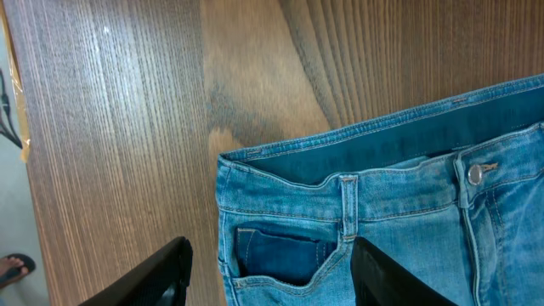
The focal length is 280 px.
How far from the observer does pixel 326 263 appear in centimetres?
21.1

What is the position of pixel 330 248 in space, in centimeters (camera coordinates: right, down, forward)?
(4.4, 7.3, 21.1)

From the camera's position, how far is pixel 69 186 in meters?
0.219

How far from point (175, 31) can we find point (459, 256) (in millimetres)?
277

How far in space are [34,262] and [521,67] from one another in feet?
5.169

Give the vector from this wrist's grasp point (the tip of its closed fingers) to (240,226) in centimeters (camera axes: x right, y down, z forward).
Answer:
(-2.4, 2.1, 11.4)

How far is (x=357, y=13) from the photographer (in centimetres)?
20.3

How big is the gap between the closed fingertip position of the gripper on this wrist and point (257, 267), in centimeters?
13.1

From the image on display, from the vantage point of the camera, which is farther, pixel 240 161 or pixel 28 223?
pixel 28 223

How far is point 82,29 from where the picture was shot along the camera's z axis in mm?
202

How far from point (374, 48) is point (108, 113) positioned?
209mm

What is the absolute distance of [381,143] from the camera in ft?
0.696

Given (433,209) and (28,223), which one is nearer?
(433,209)

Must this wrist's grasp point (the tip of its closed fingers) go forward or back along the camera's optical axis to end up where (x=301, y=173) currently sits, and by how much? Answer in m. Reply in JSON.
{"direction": "forward", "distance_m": 0.115}

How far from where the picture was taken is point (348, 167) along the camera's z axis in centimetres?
21.2

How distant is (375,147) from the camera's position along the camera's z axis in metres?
0.212

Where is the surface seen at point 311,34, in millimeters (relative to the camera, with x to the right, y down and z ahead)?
(29, -89, 205)

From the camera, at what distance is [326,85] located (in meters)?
0.210

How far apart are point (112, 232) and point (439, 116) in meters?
0.276

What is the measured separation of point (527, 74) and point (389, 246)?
6.67 inches

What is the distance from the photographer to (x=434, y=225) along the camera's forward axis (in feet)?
0.687

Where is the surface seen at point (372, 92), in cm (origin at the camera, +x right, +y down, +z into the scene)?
(7.7, -4.7, 21.1)

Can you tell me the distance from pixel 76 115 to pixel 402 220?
26.3cm

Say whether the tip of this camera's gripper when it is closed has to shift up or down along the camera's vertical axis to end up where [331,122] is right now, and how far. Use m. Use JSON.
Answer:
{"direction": "up", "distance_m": 0.058}
